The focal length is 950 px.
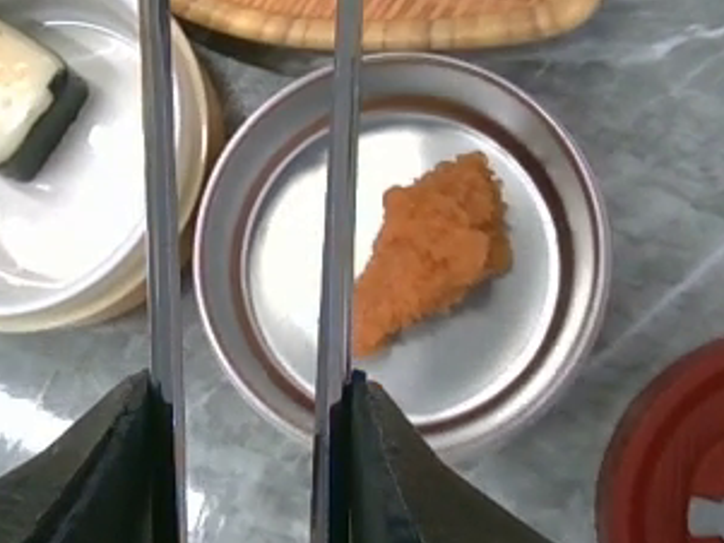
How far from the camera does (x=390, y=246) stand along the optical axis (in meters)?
0.273

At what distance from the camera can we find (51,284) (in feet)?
0.974

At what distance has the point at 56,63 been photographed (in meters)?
0.284

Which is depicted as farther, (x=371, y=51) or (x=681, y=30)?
(x=681, y=30)

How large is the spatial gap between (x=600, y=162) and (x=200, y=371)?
146 millimetres

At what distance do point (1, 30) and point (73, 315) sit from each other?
0.307 ft

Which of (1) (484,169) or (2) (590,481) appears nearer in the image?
(1) (484,169)

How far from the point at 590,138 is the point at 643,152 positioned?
17 mm

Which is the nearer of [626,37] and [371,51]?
[371,51]

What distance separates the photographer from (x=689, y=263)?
30.3 centimetres

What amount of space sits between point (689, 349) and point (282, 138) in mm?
142

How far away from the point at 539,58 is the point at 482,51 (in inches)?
0.73

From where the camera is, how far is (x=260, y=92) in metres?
0.316

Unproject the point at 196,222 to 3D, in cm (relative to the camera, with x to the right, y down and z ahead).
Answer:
(-4.9, -1.5, 27.7)

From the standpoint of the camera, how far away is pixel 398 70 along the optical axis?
27.1 centimetres

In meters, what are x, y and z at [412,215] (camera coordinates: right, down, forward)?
(0.014, -0.016, 0.269)

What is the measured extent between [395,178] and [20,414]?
150 mm

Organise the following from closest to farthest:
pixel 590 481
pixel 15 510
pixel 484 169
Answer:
pixel 15 510, pixel 484 169, pixel 590 481

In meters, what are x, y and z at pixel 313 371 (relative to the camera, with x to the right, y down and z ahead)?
(-0.015, 0.031, 0.296)

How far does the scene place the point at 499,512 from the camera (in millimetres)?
92

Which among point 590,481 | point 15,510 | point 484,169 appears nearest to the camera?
point 15,510

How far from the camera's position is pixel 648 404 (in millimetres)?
288

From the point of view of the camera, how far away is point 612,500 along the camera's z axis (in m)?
0.284
